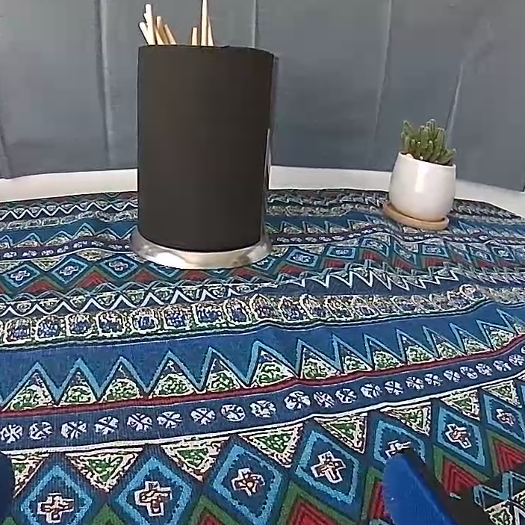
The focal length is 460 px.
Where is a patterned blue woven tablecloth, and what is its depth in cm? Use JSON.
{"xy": [198, 405], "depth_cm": 21.3}
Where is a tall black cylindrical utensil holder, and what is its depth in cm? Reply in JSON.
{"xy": [204, 151], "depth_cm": 31.3}
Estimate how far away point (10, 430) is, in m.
0.191
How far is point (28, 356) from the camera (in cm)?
23.9
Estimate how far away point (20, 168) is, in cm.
57.4
